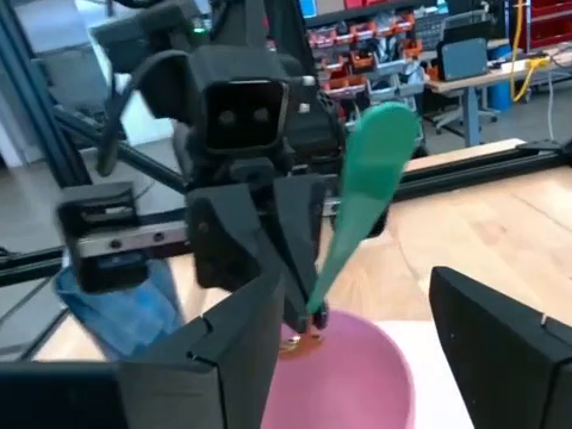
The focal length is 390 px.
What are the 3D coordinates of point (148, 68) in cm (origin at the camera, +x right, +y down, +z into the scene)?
(-7.9, -8.5, 23.1)

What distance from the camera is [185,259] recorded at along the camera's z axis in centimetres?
57.0

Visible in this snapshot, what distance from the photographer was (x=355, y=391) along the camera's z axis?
0.815ft

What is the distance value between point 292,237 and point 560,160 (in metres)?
0.561

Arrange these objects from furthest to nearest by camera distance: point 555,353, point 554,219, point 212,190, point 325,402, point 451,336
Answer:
point 554,219 > point 325,402 > point 212,190 > point 451,336 > point 555,353

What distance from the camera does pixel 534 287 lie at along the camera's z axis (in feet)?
1.096

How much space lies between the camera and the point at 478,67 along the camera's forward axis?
6.560ft

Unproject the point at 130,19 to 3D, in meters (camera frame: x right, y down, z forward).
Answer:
(-0.089, -0.112, 0.230)

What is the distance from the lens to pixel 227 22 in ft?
1.100

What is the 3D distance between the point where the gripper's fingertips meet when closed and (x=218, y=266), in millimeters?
110

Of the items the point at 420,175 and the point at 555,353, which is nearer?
the point at 555,353

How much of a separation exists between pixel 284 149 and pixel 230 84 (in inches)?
2.13

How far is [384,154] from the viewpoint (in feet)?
0.318

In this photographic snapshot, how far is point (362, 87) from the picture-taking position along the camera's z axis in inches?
78.46

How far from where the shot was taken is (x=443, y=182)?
1.877 ft

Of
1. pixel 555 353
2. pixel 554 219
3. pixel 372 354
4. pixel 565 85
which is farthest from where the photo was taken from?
pixel 565 85

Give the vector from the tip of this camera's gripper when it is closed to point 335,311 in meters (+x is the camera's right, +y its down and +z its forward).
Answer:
(0.014, 0.046, 0.151)

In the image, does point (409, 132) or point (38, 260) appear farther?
point (38, 260)

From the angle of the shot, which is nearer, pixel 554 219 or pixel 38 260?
pixel 554 219

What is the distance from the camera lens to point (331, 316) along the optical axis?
0.260m

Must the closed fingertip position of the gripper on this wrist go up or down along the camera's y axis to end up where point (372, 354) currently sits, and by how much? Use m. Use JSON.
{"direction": "down", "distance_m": 0.067}

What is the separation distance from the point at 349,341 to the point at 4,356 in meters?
2.393

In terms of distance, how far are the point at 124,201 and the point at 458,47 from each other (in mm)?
2201

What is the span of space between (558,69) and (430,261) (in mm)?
2138

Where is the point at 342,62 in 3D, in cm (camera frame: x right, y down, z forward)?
(29.7, -78.7, 198.4)

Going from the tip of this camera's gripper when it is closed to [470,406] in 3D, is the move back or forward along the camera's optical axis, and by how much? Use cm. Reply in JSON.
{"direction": "back", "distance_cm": 2.7}

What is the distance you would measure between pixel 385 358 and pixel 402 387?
3.0 cm
